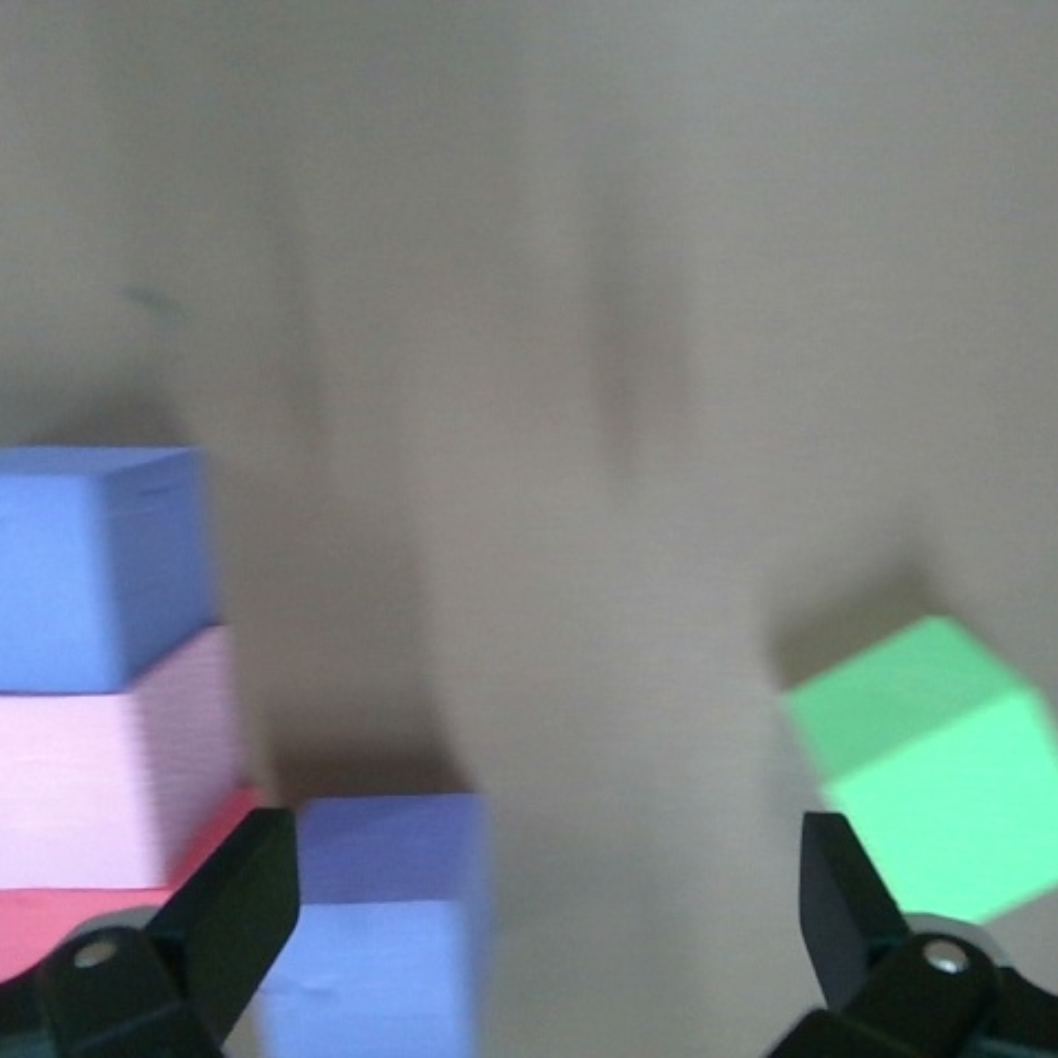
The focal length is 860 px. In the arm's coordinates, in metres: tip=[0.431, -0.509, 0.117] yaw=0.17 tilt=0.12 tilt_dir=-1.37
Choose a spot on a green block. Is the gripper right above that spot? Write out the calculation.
Green block: pixel (935, 748)
Going straight down, the gripper lands at: (569, 648)
Offset right in the picture ≈ 0.098 m
Offset up in the picture ≈ -0.008 m
Picture right, in the arm's axes = (cos(yaw), sin(yaw)) = (cos(0.17), sin(0.17)) = (0.986, 0.169)
Picture up, in the arm's axes = (-sin(yaw), cos(yaw)) = (-0.169, 0.986)
Move = offset right · picture right + offset up · picture up = 0.098 · (0.986, 0.169) + (-0.008) · (-0.169, 0.986) = (0.098, 0.009) m
Goal = tip + move = (0.431, -0.509) + (0.098, 0.009) = (0.529, -0.500) m
Distance to move = √(0.098² + 0.009²) = 0.098 m
Lined up (within 0.02 m)? 0.098 ≥ 0.02, so no
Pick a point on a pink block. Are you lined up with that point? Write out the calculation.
Pink block: pixel (38, 792)
Going straight down, the gripper lands at: (569, 648)
Offset right in the picture ≈ -0.146 m
Offset up in the picture ≈ -0.020 m
Picture right, in the arm's axes = (cos(yaw), sin(yaw)) = (cos(0.17), sin(0.17)) = (0.986, 0.169)
Picture up, in the arm's axes = (-sin(yaw), cos(yaw)) = (-0.169, 0.986)
Move = offset right · picture right + offset up · picture up = -0.146 · (0.986, 0.169) + (-0.020) · (-0.169, 0.986) = (-0.141, -0.044) m
Goal = tip + move = (0.431, -0.509) + (-0.141, -0.044) = (0.290, -0.553) m
Distance to move = √((-0.141)² + (-0.044)²) = 0.148 m
Lined up (within 0.02 m)? 0.148 ≥ 0.02, so no
